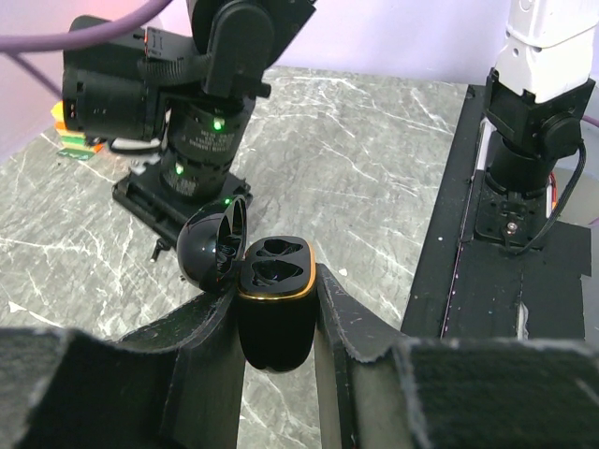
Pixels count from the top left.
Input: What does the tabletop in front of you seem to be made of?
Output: The tabletop seems to be made of grey marble or a marble-patterned material.
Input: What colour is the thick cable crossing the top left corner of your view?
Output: The cable is purple.
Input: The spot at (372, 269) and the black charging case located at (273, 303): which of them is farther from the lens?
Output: Depth comparison of the spot at (372, 269) and the black charging case located at (273, 303): the farther is the spot at (372, 269).
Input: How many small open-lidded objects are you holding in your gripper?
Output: You are holding one.
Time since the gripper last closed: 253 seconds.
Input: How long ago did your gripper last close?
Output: 253 seconds ago
